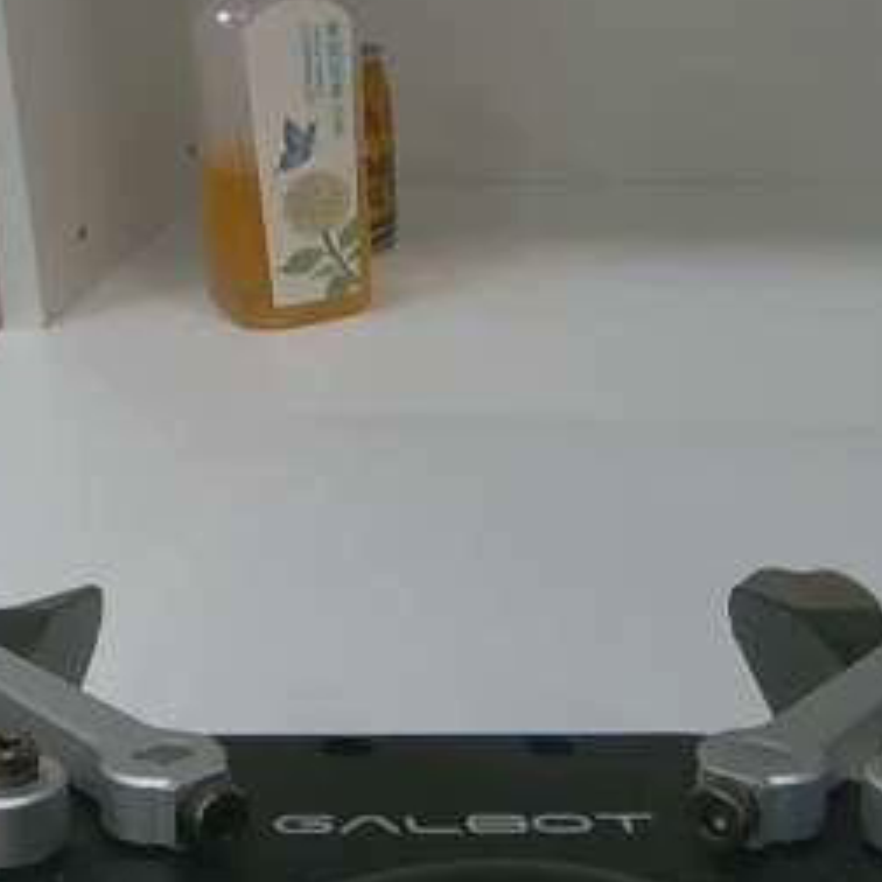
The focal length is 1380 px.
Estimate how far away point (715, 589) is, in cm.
34.0
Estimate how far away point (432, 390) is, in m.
0.48
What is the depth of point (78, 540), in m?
0.39
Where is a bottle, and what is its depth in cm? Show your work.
Pixel: (278, 43)
Opposite edges: (197, 60), (355, 51)
Size in pixels = sqrt((355 - 197)^2 + (60 - 51)^2) = 158 px
Physical size: about 6.0 cm
Distance = focal length * physical size / size in pixels = 1380 * 6.0 / 158 = 52.4 cm
